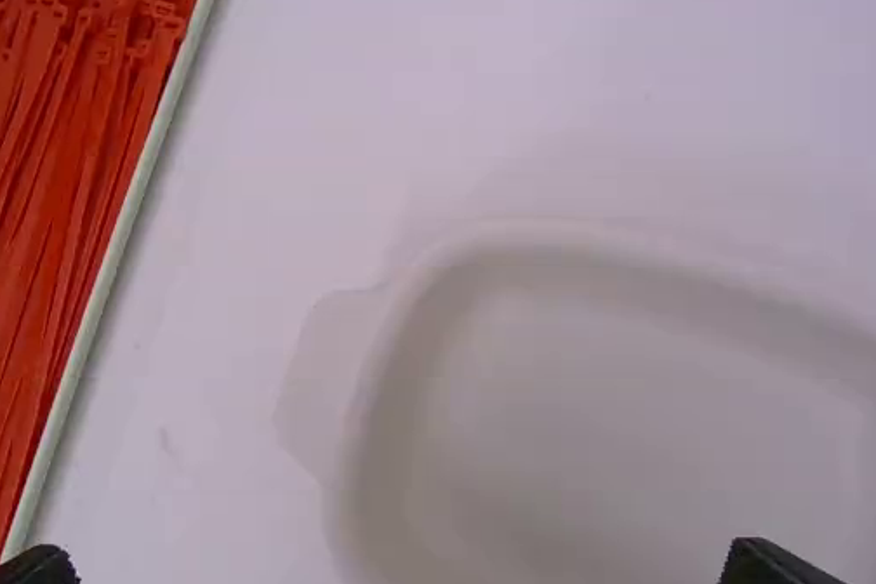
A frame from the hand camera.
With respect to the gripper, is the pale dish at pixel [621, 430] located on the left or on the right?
right
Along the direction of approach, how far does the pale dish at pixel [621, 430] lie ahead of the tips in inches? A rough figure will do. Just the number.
5
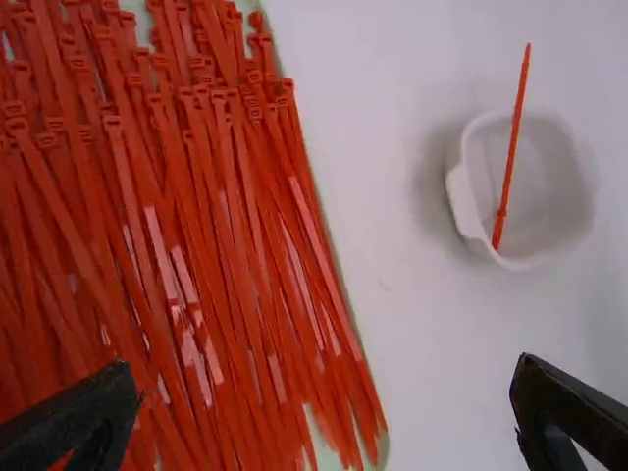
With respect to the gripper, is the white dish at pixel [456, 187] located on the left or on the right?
right
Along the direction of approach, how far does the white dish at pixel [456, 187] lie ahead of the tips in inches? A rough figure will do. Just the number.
9
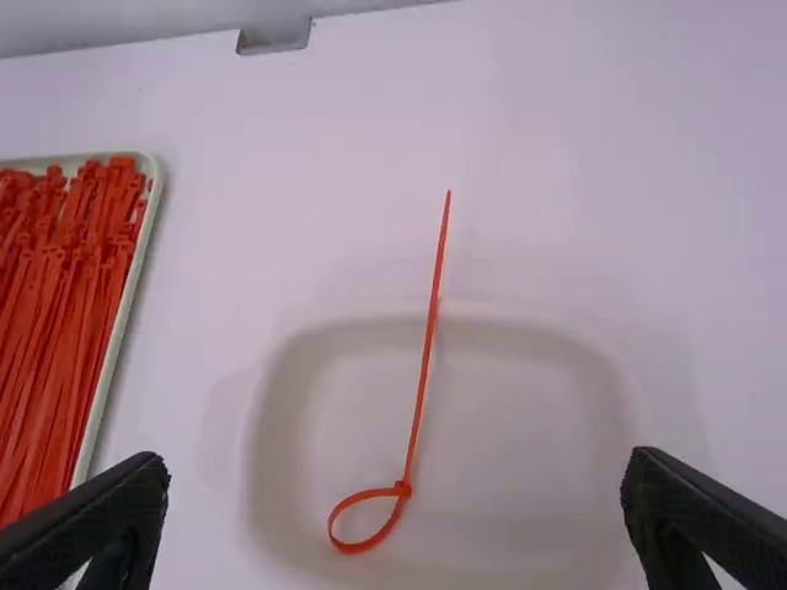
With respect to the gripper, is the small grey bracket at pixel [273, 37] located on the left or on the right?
left
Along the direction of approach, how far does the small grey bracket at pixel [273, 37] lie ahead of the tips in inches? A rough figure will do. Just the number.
15
